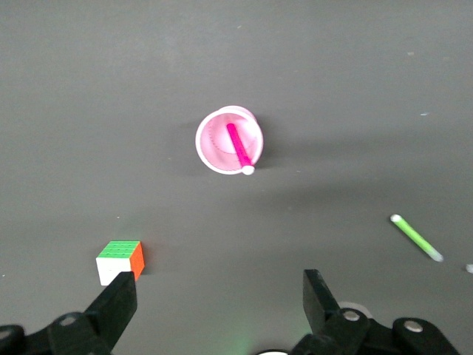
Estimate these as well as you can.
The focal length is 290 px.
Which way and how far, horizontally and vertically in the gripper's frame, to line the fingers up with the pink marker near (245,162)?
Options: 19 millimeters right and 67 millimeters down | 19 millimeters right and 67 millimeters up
19 millimeters right and 67 millimeters up
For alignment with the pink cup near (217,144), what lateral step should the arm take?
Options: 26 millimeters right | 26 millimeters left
26 millimeters left
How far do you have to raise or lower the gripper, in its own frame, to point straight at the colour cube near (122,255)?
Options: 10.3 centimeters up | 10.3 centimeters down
10.3 centimeters down
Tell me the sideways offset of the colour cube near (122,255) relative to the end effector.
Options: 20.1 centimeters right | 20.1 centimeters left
20.1 centimeters left
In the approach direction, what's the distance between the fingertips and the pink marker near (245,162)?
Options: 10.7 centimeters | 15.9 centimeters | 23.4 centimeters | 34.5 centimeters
23.4 centimeters
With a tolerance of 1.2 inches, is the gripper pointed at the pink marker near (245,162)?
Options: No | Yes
No
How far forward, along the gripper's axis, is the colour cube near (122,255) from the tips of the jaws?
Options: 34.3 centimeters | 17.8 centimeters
34.3 centimeters
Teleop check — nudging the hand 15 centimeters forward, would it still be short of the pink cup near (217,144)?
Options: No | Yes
Yes
